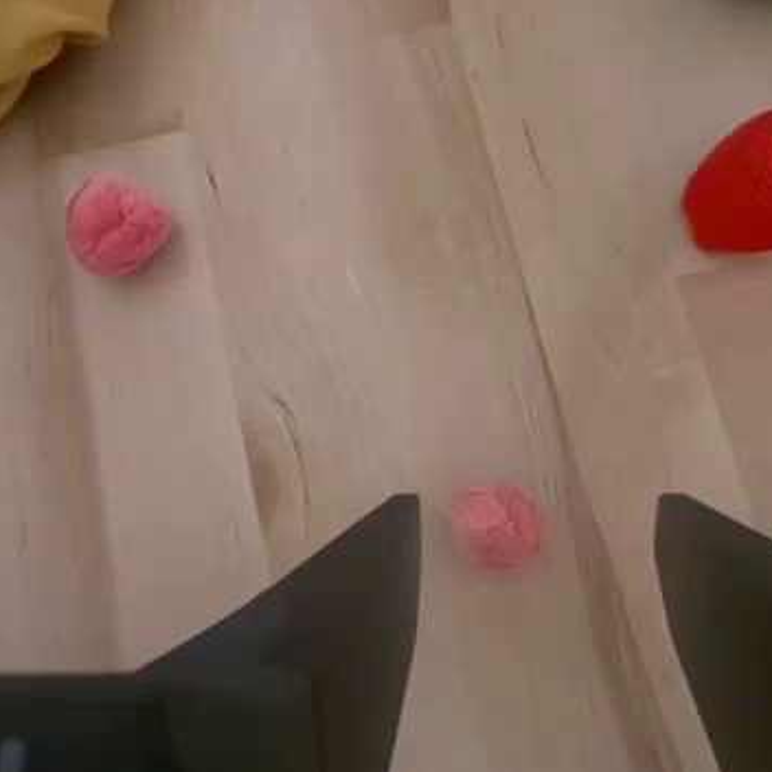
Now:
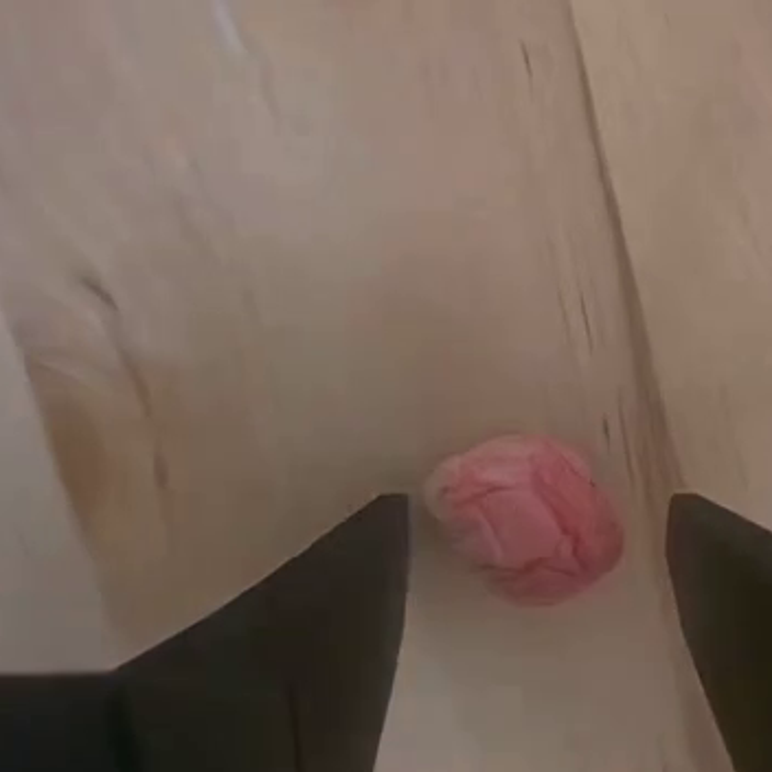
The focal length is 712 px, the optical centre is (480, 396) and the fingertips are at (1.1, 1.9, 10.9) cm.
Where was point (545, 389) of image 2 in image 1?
[509, 456]
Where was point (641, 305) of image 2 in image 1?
[562, 410]
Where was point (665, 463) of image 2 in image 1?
[580, 498]
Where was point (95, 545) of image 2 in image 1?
[268, 537]
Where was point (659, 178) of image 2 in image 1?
[570, 347]
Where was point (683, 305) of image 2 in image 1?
[587, 411]
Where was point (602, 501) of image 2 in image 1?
[538, 513]
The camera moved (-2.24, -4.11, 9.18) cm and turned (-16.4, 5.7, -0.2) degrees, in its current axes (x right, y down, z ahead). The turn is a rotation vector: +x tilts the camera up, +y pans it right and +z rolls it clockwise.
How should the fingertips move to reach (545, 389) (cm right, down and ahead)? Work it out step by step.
Match in image 1: (509, 456)
Lens distortion: small
With the camera's turn undone = (509, 456) rotated by (16.4, -5.7, 0.2) degrees = (438, 250)
Disparity in y = 250 - 389 = -139 px
Pixels from centre = 250 - 396 = -146 px
Depth = (focal length * move down - pixels from centre * move ahead) / disparity = (712 * (-4.11) - (-146) * 9.18) / (-139) = (-2926.32 - (-1340.28)) / (-139) = -1586.04 / (-139) = 11.4 cm
Right of the camera = (x - centre x) * depth / focal length = (545 - 480) * 11.4 / 712 = 1.0 cm
Down from the camera = (y - centre y) * depth / focal length = (389 - 396) * 11.4 / 712 = -0.1 cm
Offset = (right, down, depth) - fingertips = (1.0, -0.1, 11.4) - (1.1, 1.9, 10.9) = (-0.1, -2.0, 0.5) cm
If I closed now, would that point be between the fingertips? maybe
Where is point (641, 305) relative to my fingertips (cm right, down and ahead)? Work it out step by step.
Match in image 1: (562, 410)
Lens distortion: small
With the camera's turn undone = (562, 410) rotated by (16.4, -5.7, 0.2) degrees = (492, 202)
Disparity in x = 492 - 641 = -149 px
Pixels from centre = 492 - 480 = 12 px
Depth = (focal length * move right - pixels from centre * move ahead) / disparity = (712 * (-2.24) - 12 * 9.18) / (-149) = (-1594.88 - 110.16) / (-149) = -1705.04 / (-149) = 11.4 cm
Right of the camera = (x - centre x) * depth / focal length = (641 - 480) * 11.4 / 712 = 2.6 cm
Down from the camera = (y - centre y) * depth / focal length = (305 - 396) * 11.4 / 712 = -1.5 cm
Offset = (right, down, depth) - fingertips = (2.6, -1.5, 11.4) - (1.1, 1.9, 10.9) = (1.5, -3.4, 0.5) cm
If I closed now, would that point be between the fingertips? no
